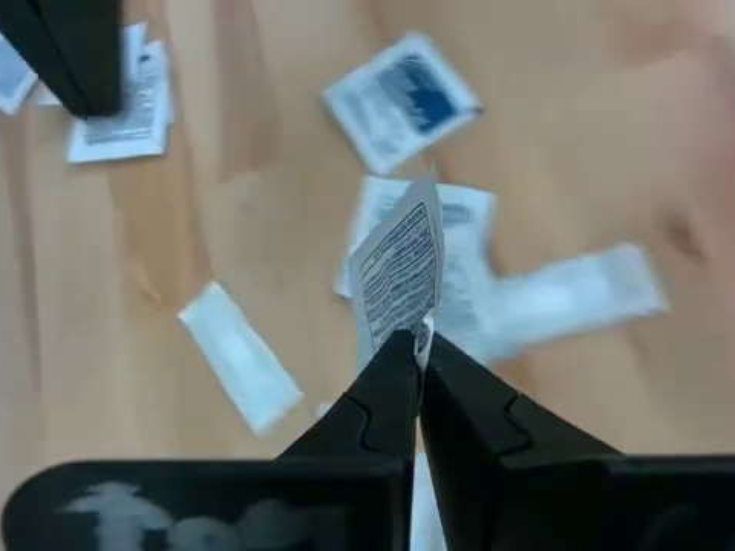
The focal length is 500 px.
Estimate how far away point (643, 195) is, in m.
0.176
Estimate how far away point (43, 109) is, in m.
0.251
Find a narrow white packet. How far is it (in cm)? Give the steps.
Pixel: (256, 381)
Edges: (216, 373), (261, 339)
Size in pixels = sqrt((261 - 216)^2 + (373 - 339)^2) = 56 px
Physical size: about 2.2 cm
Depth = focal length * physical size / size in pixels = 500 * 2.2 / 56 = 19.6 cm
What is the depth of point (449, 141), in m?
0.198
